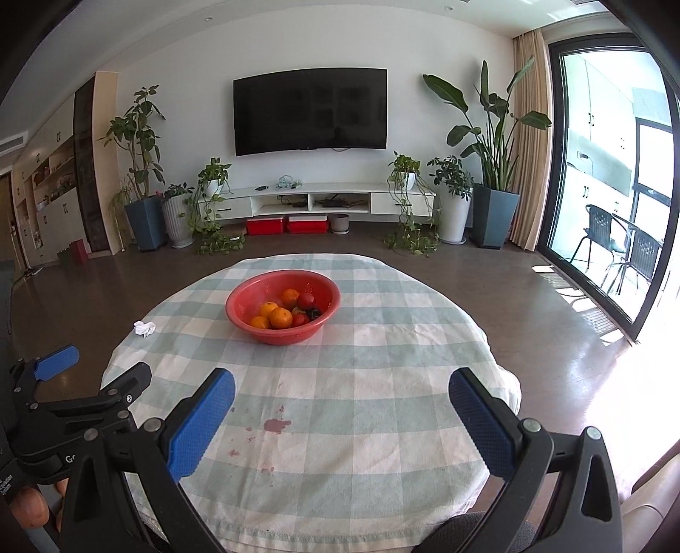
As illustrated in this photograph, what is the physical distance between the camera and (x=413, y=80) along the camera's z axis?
1.642 metres

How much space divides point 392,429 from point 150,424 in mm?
283

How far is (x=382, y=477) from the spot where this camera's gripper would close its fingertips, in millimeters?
193

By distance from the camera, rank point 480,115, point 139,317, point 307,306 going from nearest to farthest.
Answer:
point 307,306 < point 139,317 < point 480,115

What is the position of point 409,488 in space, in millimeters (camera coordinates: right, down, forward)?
(73, 205, 215)

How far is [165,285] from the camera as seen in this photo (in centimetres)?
157.9

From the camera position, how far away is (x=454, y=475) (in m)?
0.220

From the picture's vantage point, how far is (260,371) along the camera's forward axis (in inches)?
14.40

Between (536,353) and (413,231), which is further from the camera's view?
(413,231)

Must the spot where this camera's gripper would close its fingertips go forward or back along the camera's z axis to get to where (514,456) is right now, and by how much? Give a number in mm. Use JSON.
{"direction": "back", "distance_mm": 74}

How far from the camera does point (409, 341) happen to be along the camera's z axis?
0.423 metres

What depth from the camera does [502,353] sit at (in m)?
1.040

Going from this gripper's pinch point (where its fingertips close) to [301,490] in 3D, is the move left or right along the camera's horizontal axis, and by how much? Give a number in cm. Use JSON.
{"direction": "left", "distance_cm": 4.2}

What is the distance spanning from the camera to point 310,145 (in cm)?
198.2

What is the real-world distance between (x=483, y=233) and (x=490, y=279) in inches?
24.70

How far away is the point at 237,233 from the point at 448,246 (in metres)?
1.882

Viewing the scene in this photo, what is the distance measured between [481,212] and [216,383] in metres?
2.393

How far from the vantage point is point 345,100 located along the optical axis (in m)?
1.758

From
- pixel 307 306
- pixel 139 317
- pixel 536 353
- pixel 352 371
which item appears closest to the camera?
pixel 352 371

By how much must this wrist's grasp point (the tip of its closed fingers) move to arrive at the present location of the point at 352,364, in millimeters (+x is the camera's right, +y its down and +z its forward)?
(17, 66, 251)

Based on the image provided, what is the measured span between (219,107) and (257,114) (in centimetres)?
42.0

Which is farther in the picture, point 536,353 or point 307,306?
point 536,353

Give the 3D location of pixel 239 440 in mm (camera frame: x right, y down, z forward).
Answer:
(-124, 176, 266)

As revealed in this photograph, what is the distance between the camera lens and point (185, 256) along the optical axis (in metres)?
1.972

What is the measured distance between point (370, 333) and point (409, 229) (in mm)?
1768

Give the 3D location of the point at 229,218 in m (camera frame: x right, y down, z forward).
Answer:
(-0.957, -0.668, 2.035)

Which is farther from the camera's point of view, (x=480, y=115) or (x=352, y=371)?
(x=480, y=115)
